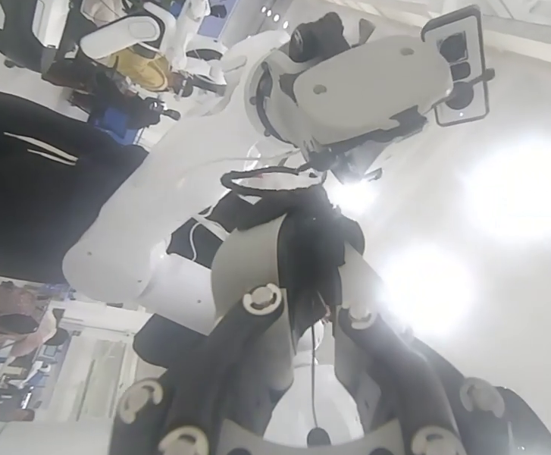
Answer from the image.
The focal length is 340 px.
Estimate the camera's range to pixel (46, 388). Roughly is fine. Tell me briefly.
Around 4.5 metres.
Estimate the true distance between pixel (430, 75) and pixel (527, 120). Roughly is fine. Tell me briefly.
The distance is about 6.2 metres.
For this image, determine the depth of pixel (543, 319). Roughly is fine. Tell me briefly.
About 3.9 metres.
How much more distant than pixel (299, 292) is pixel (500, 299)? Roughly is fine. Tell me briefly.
Estimated 4.2 metres.
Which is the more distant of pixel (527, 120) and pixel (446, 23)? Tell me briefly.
Pixel (527, 120) is further away.
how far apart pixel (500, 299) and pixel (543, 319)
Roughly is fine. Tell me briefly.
They're about 0.5 metres apart.
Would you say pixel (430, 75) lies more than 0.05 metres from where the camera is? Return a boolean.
true
